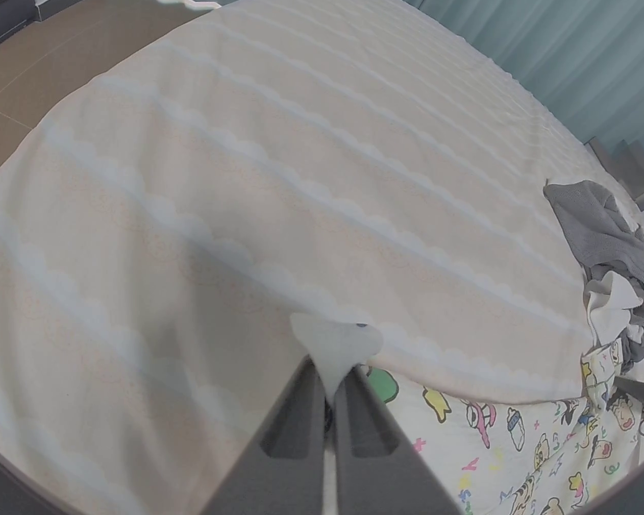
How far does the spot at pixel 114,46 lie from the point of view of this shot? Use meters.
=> around 0.720 m
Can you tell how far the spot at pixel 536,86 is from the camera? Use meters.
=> around 0.872 m
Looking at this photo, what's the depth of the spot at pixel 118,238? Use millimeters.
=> around 141 mm
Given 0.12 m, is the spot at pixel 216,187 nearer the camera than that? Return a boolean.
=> false
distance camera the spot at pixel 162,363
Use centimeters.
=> around 12.9 cm
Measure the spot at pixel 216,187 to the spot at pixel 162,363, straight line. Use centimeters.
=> around 11.7 cm
